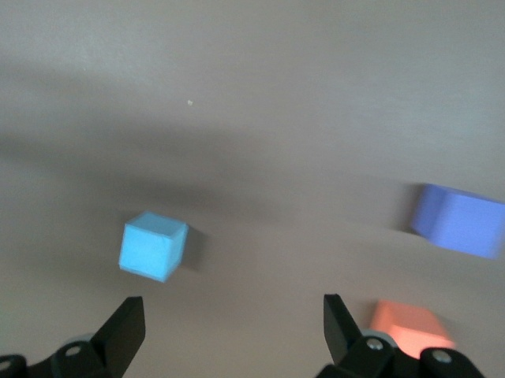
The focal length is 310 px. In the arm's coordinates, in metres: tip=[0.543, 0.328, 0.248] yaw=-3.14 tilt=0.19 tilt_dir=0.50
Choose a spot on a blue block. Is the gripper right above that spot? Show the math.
Blue block: at (153, 236)
Spot straight below the gripper: (274, 197)
Offset right in the image ~ -0.143 m
Offset up in the image ~ -0.039 m
Image right, in the arm's axes = (cos(yaw), sin(yaw)) = (cos(-3.14), sin(-3.14)) = (-1.000, -0.002)
Image up, in the arm's axes = (-sin(yaw), cos(yaw)) = (0.002, -1.000)
Move = offset right * image right + offset up * image up = -0.143 * (-1.000, -0.002) + (-0.039) * (0.002, -1.000) = (0.143, 0.039) m
New position = tip + move = (0.543, 0.328) + (0.143, 0.039) = (0.686, 0.367) m
Length of the move = sqrt(0.143**2 + 0.039**2) = 0.148 m
Lined up (within 0.02 m)? 0.148 >= 0.02, so no
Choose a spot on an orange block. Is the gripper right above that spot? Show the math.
Orange block: at (413, 326)
Spot straight below the gripper: (274, 197)
Offset right in the image ~ 0.173 m
Offset up in the image ~ -0.147 m
Image right, in the arm's axes = (cos(yaw), sin(yaw)) = (cos(-3.14), sin(-3.14)) = (-1.000, -0.002)
Image up, in the arm's axes = (-sin(yaw), cos(yaw)) = (0.002, -1.000)
Move = offset right * image right + offset up * image up = 0.173 * (-1.000, -0.002) + (-0.147) * (0.002, -1.000) = (-0.173, 0.147) m
New position = tip + move = (0.543, 0.328) + (-0.173, 0.147) = (0.370, 0.475) m
Length of the move = sqrt((-0.173)**2 + 0.147**2) = 0.227 m
Lined up (within 0.02 m)? 0.227 >= 0.02, so no
